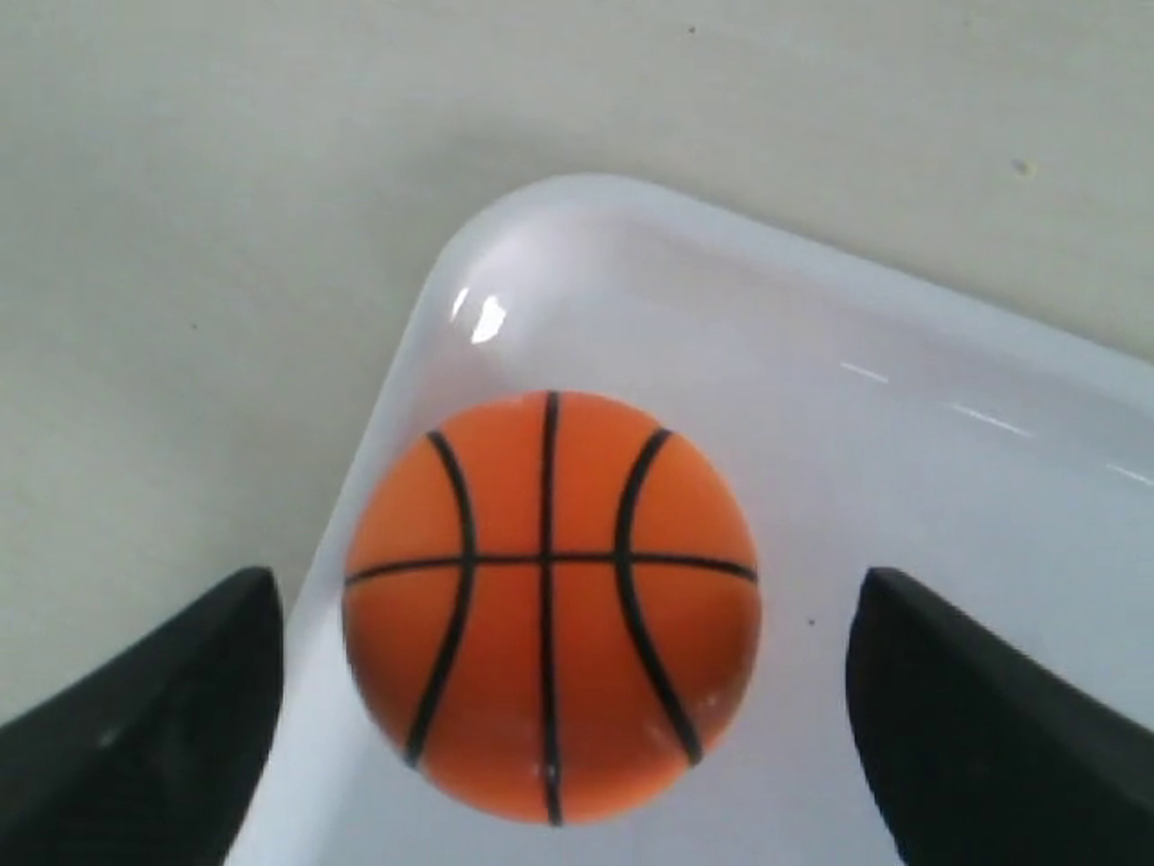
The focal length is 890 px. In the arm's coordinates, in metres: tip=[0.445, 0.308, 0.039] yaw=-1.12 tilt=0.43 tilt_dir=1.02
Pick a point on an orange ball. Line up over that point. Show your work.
Orange ball: at (554, 599)
Where the gripper would land: (570, 632)
Error right in the picture ≈ 0.002 m
Error up in the picture ≈ 0.008 m
Picture right, in the arm's axes = (cos(yaw), sin(yaw)) = (cos(-1.12), sin(-1.12)) = (0.436, -0.900)
Picture up, in the arm's axes = (-sin(yaw), cos(yaw)) = (0.900, 0.436)
Move = error right * picture right + error up * picture up = 0.002 * (0.436, -0.900) + 0.008 * (0.900, 0.436) = (0.008, 0.002) m
Target = tip + move = (0.445, 0.308) + (0.008, 0.002) = (0.453, 0.310) m
Length of the move = sqrt(0.008^2 + 0.002^2) = 0.008 m
Lined up before the move (within 0.02 m)? 0.008 < 0.02, so yes
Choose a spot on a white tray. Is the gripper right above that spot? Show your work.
White tray: at (888, 419)
Where the gripper would land: (570, 632)
Error right in the picture ≈ 0.045 m
Error up in the picture ≈ 0.028 m
Picture right, in the arm's axes = (cos(yaw), sin(yaw)) = (cos(-1.12), sin(-1.12)) = (0.436, -0.900)
Picture up, in the arm's axes = (-sin(yaw), cos(yaw)) = (0.900, 0.436)
Move = error right * picture right + error up * picture up = 0.045 * (0.436, -0.900) + 0.028 * (0.900, 0.436) = (0.045, -0.028) m
Target = tip + move = (0.445, 0.308) + (0.045, -0.028) = (0.490, 0.280) m
Length of the move = sqrt(0.045^2 + (-0.028)^2) = 0.053 m
Lined up (within 0.02 m)? 0.053 >= 0.02, so no
